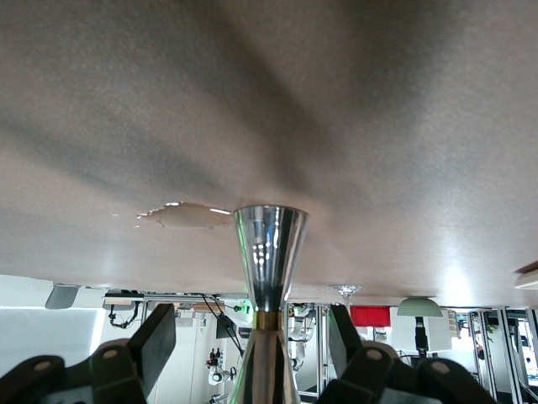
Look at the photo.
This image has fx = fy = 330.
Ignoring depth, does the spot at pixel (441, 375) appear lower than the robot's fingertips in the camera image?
Yes.
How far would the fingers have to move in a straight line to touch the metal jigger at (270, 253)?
The gap from the gripper tips to the metal jigger at (270, 253) is around 1.6 inches.
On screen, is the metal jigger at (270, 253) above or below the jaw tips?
In the 2D image, the metal jigger at (270, 253) is above the jaw tips.
